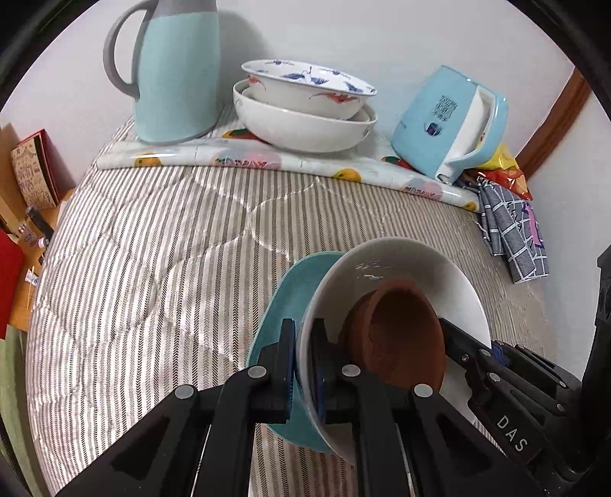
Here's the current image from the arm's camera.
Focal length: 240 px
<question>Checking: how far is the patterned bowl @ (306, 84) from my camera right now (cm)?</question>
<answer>Around 18.1 cm.</answer>
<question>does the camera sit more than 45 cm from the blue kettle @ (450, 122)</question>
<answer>No</answer>
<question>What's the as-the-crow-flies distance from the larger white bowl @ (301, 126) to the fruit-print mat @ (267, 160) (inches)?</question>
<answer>It's about 2.2 in.</answer>
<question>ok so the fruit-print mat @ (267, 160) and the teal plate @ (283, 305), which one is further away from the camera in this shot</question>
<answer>The fruit-print mat sits farther back.</answer>
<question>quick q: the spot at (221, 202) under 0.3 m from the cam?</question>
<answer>Yes</answer>
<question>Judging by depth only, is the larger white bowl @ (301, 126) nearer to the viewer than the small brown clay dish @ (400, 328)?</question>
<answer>No</answer>
